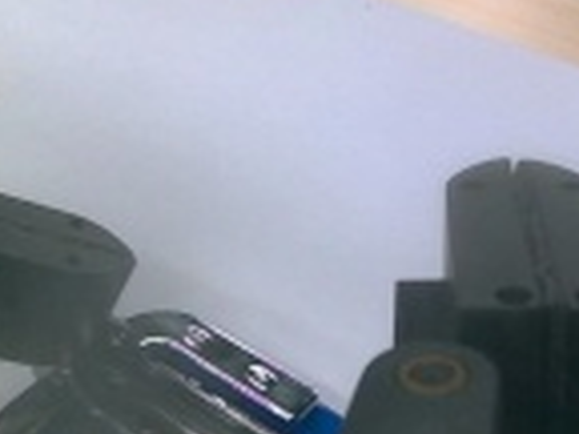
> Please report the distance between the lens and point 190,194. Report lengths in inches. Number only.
9.9
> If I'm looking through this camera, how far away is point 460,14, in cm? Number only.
37.0
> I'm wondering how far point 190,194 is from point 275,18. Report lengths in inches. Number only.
4.0
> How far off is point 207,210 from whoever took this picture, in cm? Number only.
24.6
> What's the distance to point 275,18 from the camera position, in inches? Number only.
12.8
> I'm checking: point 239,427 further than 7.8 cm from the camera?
yep
